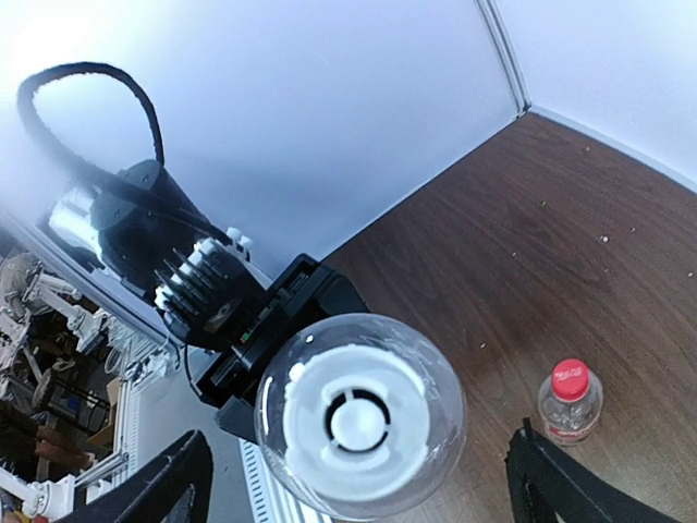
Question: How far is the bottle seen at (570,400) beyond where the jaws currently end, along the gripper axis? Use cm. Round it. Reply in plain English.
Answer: Along the tool axis, the bottle seen at (570,400) sits beyond the tool tip by 11 cm.

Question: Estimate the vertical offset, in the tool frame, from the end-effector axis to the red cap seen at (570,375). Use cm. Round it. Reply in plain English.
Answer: The gripper's vertical error to the red cap seen at (570,375), expressed in its own frame, is 9 cm down.

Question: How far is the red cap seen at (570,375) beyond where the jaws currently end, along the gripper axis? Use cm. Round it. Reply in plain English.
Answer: Along the tool axis, the red cap seen at (570,375) sits beyond the tool tip by 12 cm.

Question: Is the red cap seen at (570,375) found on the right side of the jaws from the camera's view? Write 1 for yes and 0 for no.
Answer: 1

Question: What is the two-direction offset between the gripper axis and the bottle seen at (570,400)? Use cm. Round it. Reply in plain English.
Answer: To line the gripper up with the bottle seen at (570,400) in its own frame, it should move 16 cm right and 11 cm down.

